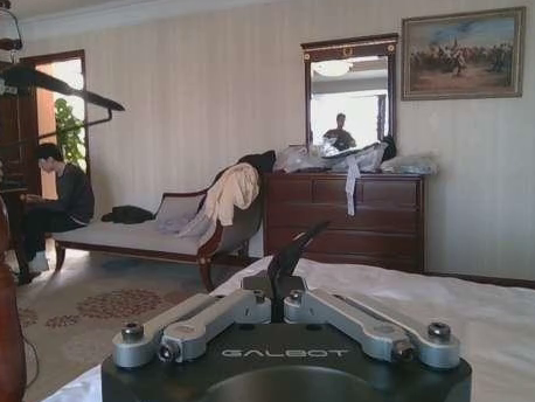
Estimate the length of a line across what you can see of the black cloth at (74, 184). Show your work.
True size ≈ 41.3 cm
Opposite edges: (64, 212), (80, 168)
Size in pixels = √((80 - 64)² + (212 - 168)²) = 47 px
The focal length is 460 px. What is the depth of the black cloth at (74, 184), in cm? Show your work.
Depth = focal length × true size / size in pixels = 460 × 41.3 / 47 = 404.2 cm
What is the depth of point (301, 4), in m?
3.778
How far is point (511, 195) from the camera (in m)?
3.260
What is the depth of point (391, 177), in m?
3.110
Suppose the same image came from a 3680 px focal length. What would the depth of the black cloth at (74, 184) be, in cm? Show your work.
Depth = focal length × true size / size in pixels = 3680 × 41.3 / 47 = 3233.7 cm
